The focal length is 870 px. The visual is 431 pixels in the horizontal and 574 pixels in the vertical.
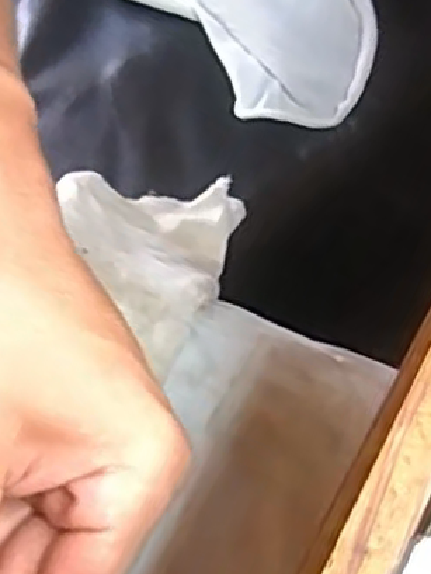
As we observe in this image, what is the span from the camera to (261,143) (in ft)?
2.308

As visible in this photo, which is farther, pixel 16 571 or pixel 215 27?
pixel 215 27

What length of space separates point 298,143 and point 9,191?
1.579 feet

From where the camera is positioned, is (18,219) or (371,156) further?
(371,156)

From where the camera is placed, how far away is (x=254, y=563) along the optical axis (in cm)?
45.6

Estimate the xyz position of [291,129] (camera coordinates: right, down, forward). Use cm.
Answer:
(6.2, -13.0, 70.8)

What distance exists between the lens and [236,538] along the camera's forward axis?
0.457m

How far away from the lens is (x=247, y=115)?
0.700 meters

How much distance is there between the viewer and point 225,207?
2.205ft

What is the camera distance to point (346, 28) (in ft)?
2.315

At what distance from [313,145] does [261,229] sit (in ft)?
0.292

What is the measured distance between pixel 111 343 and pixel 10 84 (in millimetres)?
97

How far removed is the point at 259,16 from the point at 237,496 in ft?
1.376

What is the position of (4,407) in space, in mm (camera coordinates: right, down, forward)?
(-54, 30, 232)

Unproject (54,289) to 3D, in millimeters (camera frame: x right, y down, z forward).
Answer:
(-44, 0, 244)

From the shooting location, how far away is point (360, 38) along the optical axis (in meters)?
0.705

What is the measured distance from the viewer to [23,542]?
0.850 ft

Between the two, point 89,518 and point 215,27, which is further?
point 215,27

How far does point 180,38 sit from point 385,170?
20.9 centimetres

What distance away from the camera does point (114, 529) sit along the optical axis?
23.7cm

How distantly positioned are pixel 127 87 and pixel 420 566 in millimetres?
605
